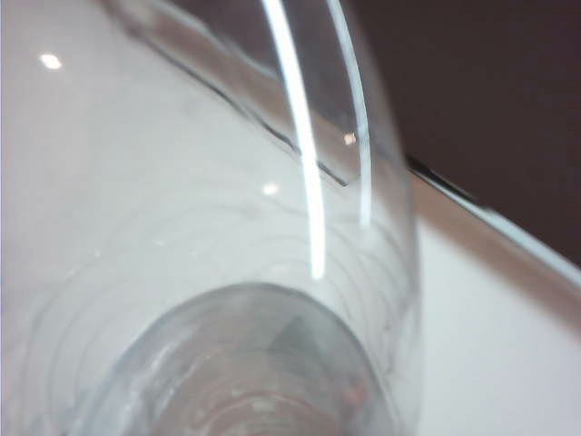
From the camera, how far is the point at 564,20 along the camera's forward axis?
0.405m

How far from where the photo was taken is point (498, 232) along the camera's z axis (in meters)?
0.518

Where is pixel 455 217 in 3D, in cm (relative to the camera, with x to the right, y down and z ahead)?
(19.4, 0.1, 50.3)

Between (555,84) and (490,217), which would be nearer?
(555,84)

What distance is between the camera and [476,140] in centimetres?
49.4

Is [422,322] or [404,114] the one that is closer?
[422,322]

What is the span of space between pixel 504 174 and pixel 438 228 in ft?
0.361

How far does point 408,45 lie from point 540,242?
282mm

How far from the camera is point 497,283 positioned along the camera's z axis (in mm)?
425

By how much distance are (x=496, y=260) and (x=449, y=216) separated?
72 mm

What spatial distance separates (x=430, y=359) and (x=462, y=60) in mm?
338

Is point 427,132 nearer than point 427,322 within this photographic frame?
No

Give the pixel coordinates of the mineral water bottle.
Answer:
[228, 273]

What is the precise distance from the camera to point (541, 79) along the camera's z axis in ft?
1.427

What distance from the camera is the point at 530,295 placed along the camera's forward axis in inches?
17.11

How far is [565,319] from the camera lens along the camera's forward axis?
427mm

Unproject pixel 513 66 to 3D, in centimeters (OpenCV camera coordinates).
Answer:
(23.3, -16.1, 44.5)

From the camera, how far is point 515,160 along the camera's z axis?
18.82 inches
